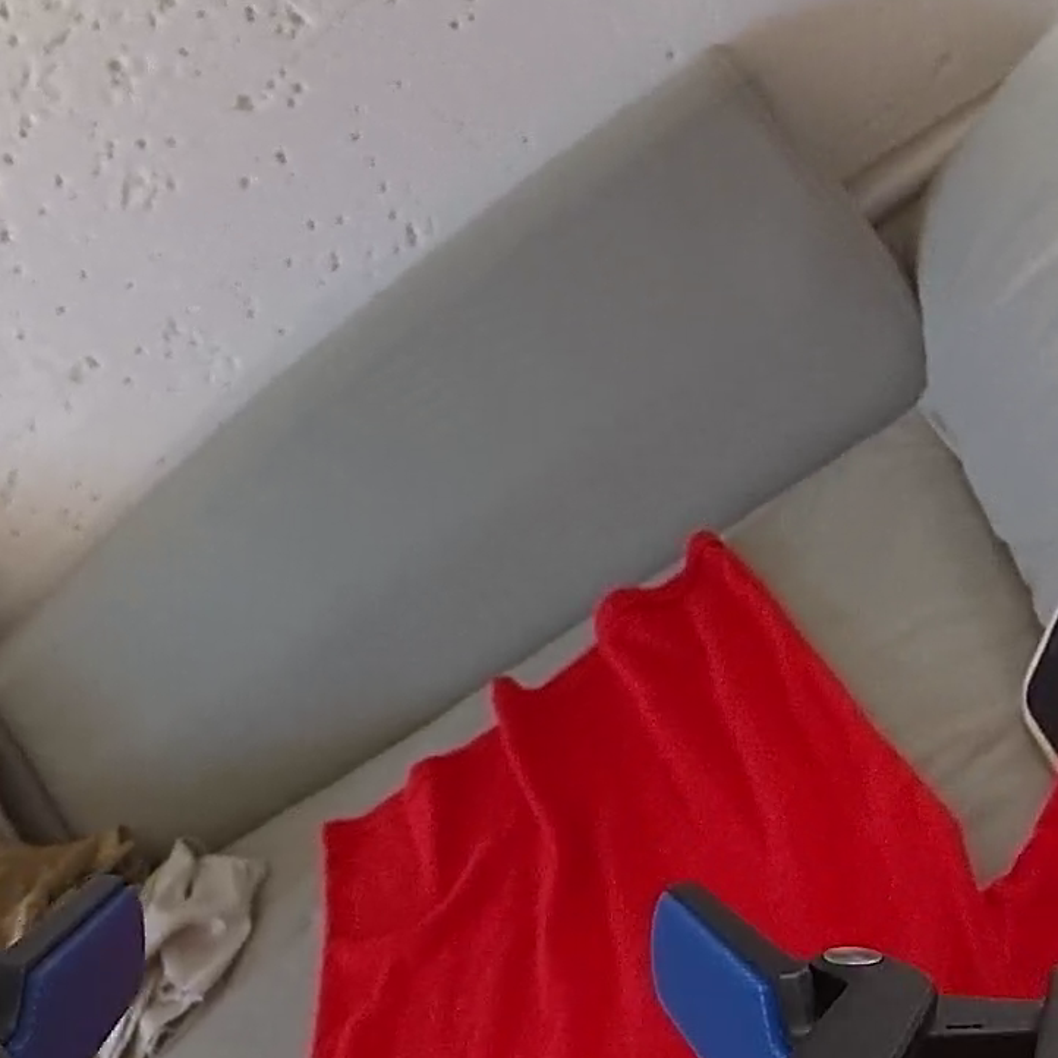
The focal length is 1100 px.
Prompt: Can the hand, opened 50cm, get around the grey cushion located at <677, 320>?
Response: yes

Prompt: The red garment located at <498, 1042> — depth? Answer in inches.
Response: I'd say 19.3in.

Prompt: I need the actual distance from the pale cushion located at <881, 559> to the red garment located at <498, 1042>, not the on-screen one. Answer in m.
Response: 0.317m

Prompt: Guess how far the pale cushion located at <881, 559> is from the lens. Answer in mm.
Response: About 541mm from the camera.

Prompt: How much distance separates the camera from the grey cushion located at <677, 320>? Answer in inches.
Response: Approximately 26.1in.

